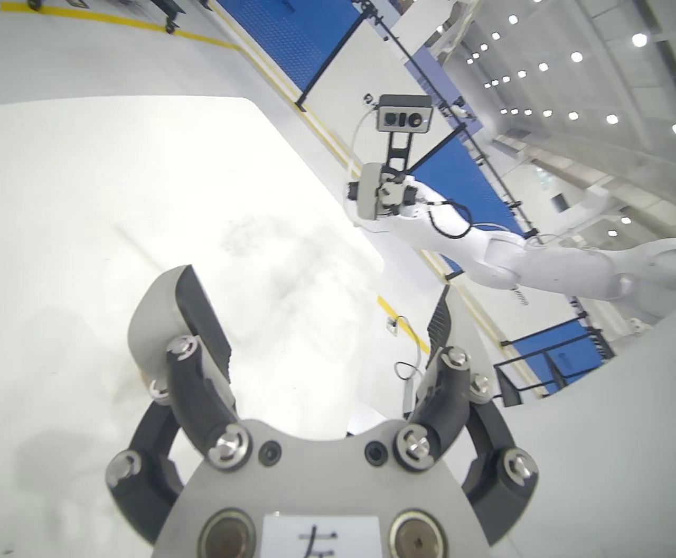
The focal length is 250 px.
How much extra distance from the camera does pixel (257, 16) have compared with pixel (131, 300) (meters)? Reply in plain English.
About 2.21 m.

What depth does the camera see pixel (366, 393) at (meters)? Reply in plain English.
The camera is 1.44 m from pixel (366, 393).

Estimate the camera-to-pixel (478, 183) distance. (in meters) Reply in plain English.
Maybe 2.80 m.

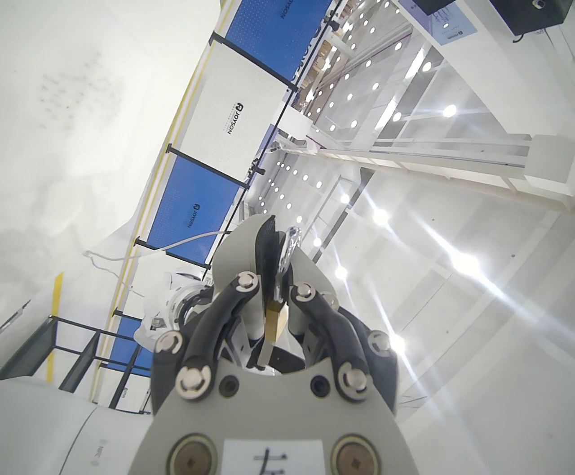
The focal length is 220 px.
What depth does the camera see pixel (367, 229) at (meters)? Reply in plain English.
The camera is 5.09 m from pixel (367, 229).

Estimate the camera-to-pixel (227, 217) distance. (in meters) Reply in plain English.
Maybe 3.33 m.

